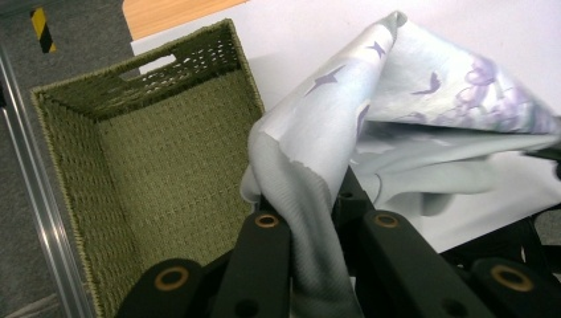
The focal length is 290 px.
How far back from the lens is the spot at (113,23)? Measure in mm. About 1131 millimetres
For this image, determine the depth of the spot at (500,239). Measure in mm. About 538 millimetres
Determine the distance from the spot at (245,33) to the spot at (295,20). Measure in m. About 0.087 metres
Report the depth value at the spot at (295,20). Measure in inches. About 18.7 inches
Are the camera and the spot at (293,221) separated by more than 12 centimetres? No
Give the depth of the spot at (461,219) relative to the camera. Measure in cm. About 45.0 centimetres
